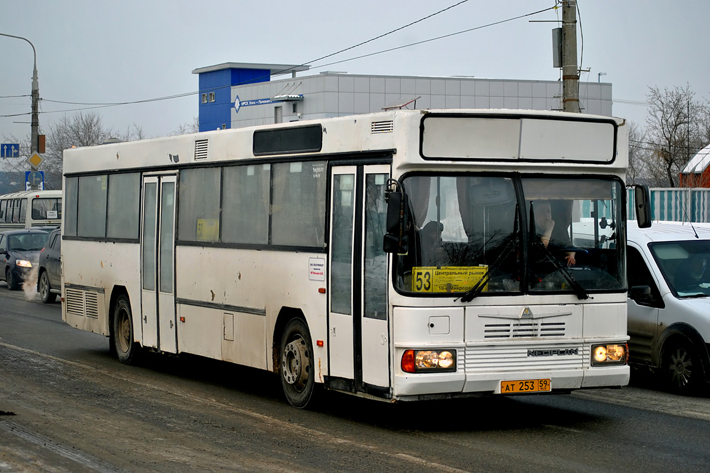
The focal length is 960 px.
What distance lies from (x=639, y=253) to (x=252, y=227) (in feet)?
15.2

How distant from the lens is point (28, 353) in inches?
560

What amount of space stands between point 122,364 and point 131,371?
717 mm

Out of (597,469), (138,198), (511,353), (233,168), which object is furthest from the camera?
(138,198)

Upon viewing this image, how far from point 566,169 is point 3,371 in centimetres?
771

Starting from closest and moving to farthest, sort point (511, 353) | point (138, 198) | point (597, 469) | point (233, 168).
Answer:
point (597, 469) < point (511, 353) < point (233, 168) < point (138, 198)

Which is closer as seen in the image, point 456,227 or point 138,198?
point 456,227

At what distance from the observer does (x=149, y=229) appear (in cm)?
1274

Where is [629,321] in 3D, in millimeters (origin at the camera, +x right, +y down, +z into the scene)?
(3278, 1017, 11500)

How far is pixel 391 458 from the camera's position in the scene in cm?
742

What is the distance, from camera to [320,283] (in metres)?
9.22

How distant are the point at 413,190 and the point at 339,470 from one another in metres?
2.48

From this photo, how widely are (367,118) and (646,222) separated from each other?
9.30ft

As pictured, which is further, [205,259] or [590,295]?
[205,259]

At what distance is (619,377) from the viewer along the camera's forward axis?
8672 millimetres

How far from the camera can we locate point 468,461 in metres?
7.29

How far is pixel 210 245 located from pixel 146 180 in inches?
83.9

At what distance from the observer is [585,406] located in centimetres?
991

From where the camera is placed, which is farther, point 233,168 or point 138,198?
point 138,198

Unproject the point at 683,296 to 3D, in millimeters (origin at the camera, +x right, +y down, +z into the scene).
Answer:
(3715, 684, 10914)

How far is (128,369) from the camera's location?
42.7ft

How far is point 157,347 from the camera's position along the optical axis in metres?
12.6

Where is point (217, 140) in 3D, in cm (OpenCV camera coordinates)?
(-161, -113, 1127)
